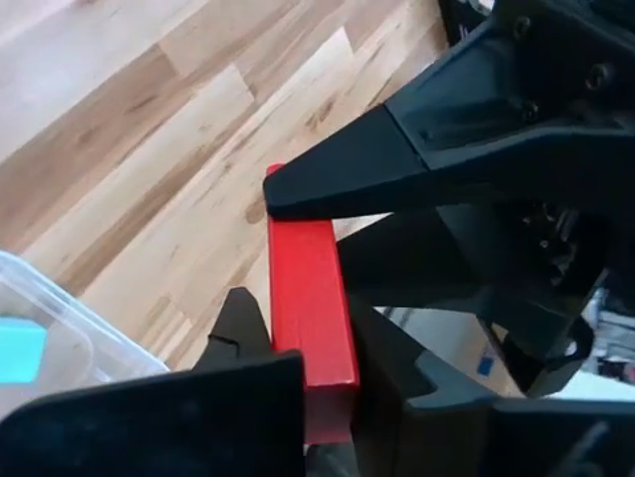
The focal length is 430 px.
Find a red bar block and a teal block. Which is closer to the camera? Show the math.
Red bar block: pixel (310, 312), depth ≈ 8.6 cm
Teal block: pixel (0, 357), depth ≈ 22.0 cm
Depths: 8.6 < 22.0
Closer to the camera: red bar block
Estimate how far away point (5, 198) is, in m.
0.238
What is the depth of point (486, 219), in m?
0.127
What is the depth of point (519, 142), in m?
0.088
